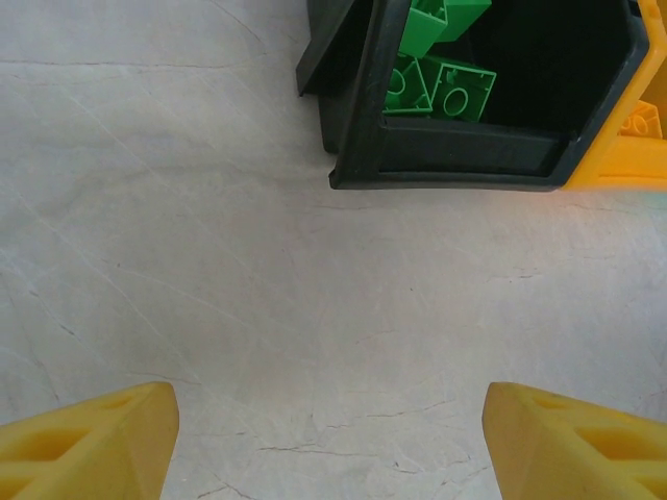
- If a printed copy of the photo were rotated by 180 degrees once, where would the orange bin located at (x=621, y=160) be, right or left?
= left
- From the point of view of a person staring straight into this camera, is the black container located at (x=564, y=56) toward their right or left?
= left
